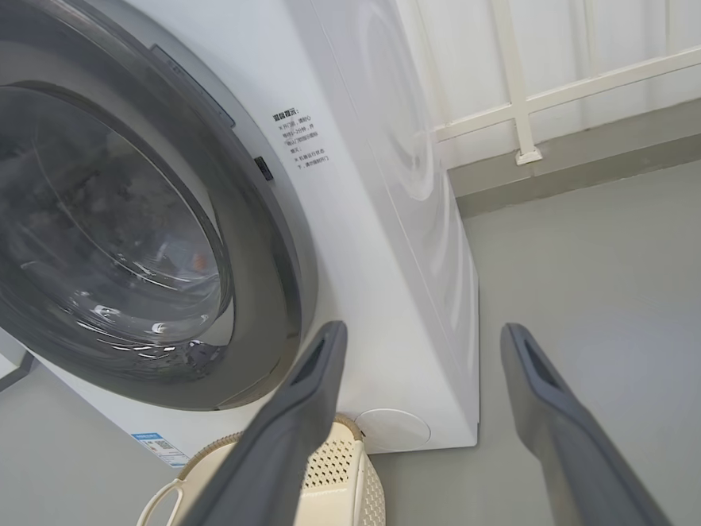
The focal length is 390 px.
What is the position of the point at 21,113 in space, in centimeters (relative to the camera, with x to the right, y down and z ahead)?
(-28.7, -13.1, 37.3)

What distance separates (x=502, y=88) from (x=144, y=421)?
1.03 meters

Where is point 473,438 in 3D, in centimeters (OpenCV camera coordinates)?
(15.9, 22.7, 47.8)

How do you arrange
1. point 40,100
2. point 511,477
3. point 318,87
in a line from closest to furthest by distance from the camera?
point 318,87
point 40,100
point 511,477

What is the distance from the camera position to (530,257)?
31.01 inches

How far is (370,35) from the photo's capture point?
1.337 ft

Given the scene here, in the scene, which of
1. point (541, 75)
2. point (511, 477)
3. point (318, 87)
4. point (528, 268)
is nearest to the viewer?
point (318, 87)

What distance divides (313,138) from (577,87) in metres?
0.89

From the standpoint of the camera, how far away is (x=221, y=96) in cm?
31.0

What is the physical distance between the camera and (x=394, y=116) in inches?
17.00

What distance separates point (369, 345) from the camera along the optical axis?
16.62 inches

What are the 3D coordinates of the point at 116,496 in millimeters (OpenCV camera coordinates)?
(-435, 436, 769)

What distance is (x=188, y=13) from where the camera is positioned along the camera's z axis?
0.932ft

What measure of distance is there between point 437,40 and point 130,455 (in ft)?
3.76

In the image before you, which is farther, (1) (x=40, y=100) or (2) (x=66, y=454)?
(2) (x=66, y=454)

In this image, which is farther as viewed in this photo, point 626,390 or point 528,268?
point 528,268

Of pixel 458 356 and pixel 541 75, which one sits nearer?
pixel 458 356

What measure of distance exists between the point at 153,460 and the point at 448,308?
673mm

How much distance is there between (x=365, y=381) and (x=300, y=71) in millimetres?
332

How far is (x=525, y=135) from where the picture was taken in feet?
3.12

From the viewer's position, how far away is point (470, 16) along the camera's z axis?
87.5cm

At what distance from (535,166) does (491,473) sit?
777 mm

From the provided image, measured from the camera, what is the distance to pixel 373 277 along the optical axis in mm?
369
